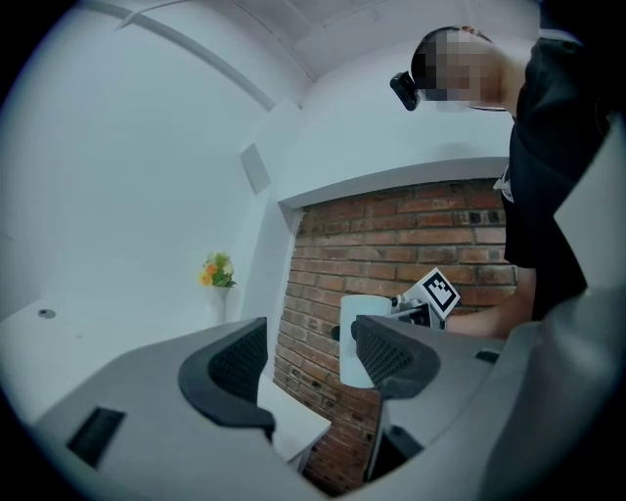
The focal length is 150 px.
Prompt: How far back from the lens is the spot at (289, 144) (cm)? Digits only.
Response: 72.3

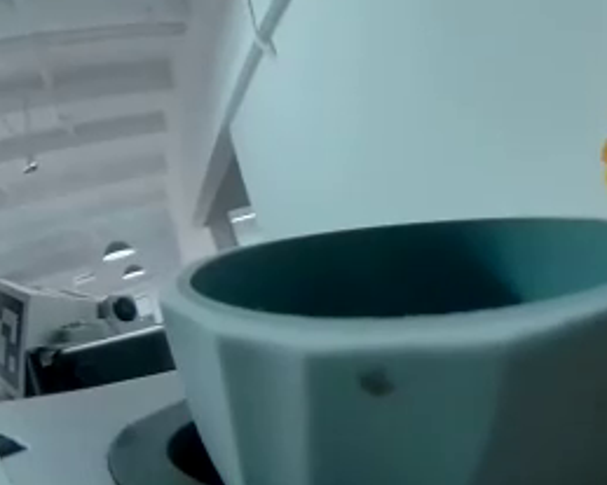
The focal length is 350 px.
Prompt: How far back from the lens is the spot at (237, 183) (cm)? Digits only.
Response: 290.4

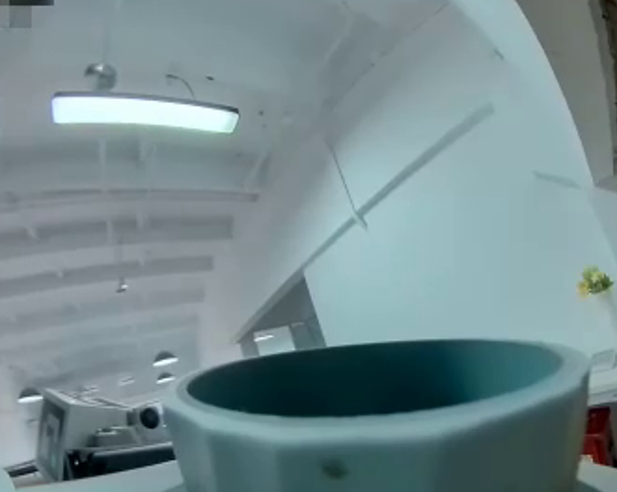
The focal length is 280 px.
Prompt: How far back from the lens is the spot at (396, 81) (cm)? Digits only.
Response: 156.6

